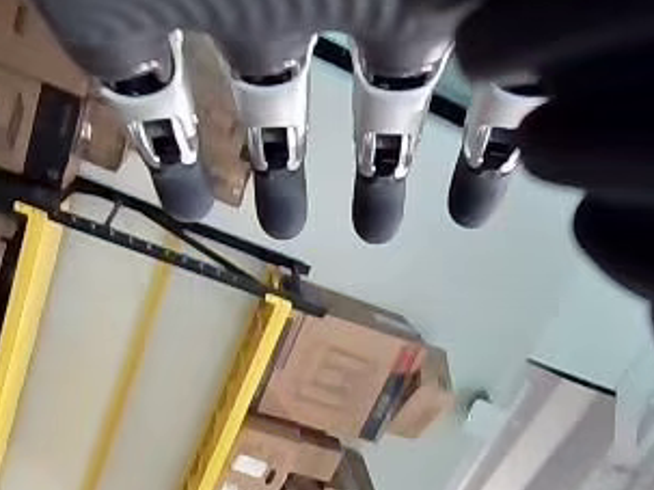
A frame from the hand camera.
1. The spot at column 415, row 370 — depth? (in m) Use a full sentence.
The range from the camera to the spot at column 415, row 370 is 2.15m.
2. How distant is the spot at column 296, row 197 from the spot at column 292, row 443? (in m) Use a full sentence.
Measured in 3D, the distance from the spot at column 292, row 443 to the spot at column 296, row 197 is 2.04m.
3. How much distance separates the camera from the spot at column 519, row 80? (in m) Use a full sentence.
The z-distance from the camera to the spot at column 519, row 80 is 0.07m.
